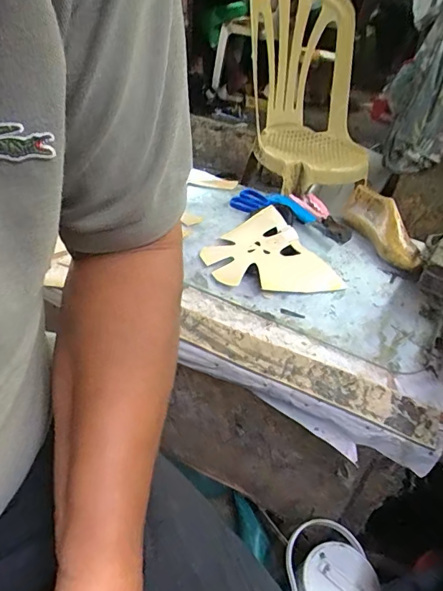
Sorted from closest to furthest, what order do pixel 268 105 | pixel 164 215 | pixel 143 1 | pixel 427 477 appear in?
pixel 143 1 → pixel 164 215 → pixel 427 477 → pixel 268 105

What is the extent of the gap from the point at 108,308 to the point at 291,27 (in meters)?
1.447

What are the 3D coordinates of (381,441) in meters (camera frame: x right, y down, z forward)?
(0.197, 0.179, 0.543)

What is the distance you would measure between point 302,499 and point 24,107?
0.713 metres

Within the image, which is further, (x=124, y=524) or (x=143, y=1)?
(x=124, y=524)

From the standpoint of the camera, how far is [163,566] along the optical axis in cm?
29.8

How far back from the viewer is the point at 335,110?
1.457 m

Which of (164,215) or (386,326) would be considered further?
(386,326)

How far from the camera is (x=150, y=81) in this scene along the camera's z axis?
24.2 centimetres

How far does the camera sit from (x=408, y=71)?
1450 millimetres

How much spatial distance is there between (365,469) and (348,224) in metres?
0.486

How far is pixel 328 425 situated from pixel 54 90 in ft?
1.656

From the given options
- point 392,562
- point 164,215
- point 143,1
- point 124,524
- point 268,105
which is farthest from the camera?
point 268,105

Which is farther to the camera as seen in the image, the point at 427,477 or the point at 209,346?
the point at 209,346

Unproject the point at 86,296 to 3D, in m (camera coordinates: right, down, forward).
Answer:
(-0.097, 0.001, 0.316)

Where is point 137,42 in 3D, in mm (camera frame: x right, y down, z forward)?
(-42, -129, 225)

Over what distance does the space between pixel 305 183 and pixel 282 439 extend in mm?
891

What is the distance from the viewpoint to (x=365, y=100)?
8.500 ft

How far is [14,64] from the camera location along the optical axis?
0.564ft

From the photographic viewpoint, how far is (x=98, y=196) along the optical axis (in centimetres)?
26.6

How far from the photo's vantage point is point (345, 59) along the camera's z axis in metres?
1.420

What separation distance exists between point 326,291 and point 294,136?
939 millimetres

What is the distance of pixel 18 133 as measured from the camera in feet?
0.608
